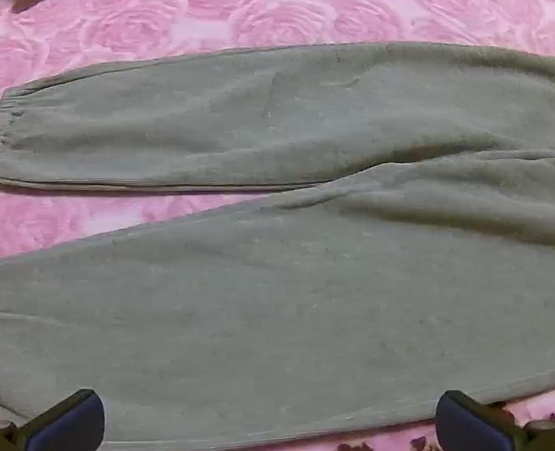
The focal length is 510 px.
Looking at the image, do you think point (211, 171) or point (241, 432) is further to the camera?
point (211, 171)

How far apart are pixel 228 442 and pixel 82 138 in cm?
32.3

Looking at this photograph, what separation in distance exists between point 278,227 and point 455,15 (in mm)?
415

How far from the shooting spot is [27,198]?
452mm

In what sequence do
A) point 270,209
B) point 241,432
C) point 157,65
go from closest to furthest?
1. point 241,432
2. point 270,209
3. point 157,65

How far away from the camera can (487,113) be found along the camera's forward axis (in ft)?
1.648

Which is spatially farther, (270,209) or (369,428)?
(270,209)

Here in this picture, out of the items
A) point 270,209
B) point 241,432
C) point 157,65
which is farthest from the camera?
point 157,65

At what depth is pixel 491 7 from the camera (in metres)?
0.630

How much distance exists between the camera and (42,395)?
34.5 cm

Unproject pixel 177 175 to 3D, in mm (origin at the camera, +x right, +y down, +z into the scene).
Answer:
(-90, -47, 455)

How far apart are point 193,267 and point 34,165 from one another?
207 millimetres

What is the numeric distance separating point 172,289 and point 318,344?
0.124 m

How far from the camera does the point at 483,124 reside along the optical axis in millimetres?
484

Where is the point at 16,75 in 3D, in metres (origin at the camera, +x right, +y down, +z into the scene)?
(-0.317, -0.191, 0.547)

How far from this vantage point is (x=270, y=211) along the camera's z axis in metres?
0.434

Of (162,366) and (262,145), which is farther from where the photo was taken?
(262,145)

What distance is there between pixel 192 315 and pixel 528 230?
0.984 ft

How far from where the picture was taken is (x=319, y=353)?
37.3 centimetres

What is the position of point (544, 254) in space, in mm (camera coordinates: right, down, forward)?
(240, 21, 414)

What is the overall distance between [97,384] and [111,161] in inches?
8.48

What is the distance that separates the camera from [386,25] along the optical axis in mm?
593

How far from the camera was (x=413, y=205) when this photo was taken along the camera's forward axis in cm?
42.6
